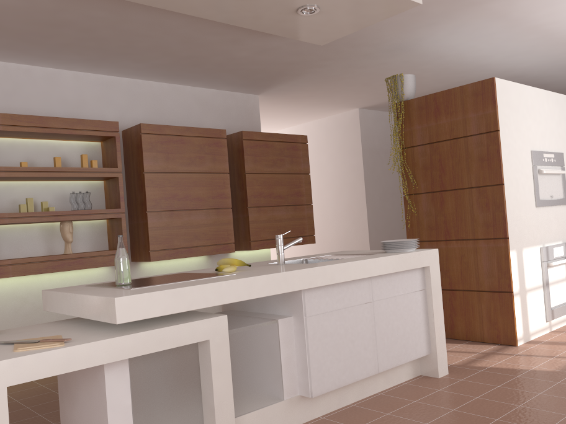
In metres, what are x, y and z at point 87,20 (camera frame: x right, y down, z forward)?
(-1.31, -1.29, 3.72)

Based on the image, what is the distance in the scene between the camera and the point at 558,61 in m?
5.65

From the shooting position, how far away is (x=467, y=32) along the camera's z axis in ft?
14.9

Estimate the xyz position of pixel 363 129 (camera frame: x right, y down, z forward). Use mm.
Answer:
(1070, -1094, 7315)

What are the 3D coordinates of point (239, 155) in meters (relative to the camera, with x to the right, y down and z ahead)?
(-0.44, -0.57, 5.56)

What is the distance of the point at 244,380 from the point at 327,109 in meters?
5.15

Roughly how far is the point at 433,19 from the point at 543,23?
1.02m

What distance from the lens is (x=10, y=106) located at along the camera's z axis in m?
4.44

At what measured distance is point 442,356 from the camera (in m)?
3.43

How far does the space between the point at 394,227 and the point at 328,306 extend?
16.2 feet

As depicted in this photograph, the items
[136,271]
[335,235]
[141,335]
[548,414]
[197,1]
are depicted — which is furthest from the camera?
[335,235]

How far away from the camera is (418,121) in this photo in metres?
4.57

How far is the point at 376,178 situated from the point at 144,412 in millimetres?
5633

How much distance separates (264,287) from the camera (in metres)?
2.53

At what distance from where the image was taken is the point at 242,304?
3.14 metres

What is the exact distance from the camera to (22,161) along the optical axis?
4.41m

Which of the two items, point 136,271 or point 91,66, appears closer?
point 91,66

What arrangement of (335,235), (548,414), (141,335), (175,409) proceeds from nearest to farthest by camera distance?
(141,335), (175,409), (548,414), (335,235)

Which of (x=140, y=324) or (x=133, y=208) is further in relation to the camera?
(x=133, y=208)

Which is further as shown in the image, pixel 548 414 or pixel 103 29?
pixel 103 29

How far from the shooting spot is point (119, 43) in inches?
165

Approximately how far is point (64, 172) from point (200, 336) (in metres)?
2.56

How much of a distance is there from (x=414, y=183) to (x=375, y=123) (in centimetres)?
303
